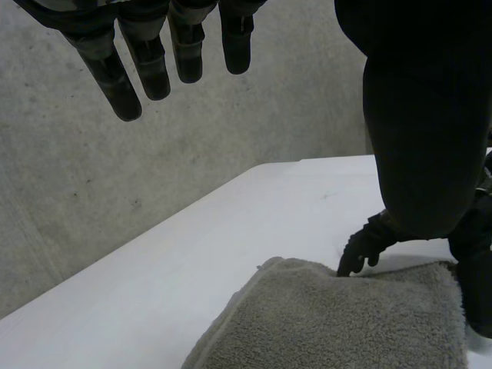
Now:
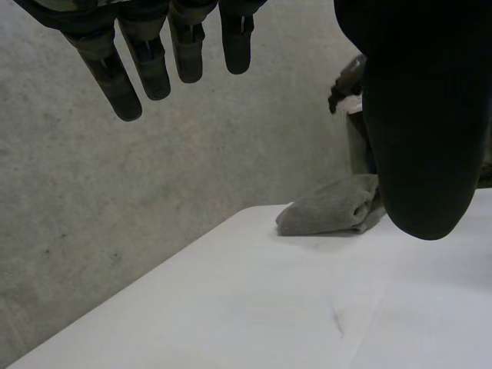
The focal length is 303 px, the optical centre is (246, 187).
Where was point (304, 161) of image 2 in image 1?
[318, 122]
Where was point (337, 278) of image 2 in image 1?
[343, 224]
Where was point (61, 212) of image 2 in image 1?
[86, 159]
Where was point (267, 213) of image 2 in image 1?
[278, 171]
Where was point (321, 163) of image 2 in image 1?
[334, 125]
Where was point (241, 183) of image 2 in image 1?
[254, 140]
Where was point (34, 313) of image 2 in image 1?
[66, 248]
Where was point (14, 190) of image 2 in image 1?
[43, 136]
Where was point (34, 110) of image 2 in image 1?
[57, 59]
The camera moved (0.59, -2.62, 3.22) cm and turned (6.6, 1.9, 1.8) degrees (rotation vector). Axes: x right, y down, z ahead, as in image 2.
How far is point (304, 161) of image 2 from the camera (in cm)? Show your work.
Same point in image 1: (318, 122)
Lens distortion: small
With the camera's turn undone = (318, 122) rotated by (-6.6, -1.9, -1.8) degrees = (305, 156)
Disparity in y = 156 - 161 = -5 px, too small to triangulate
Estimated depth ≈ 130.8 cm
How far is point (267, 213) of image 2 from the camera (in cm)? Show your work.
Same point in image 1: (278, 171)
Lens distortion: small
With the camera's turn undone = (278, 171) rotated by (-6.6, -1.9, -1.8) degrees = (268, 205)
Disparity in y = 205 - 213 = -8 px, too small to triangulate
Estimated depth ≈ 86.0 cm
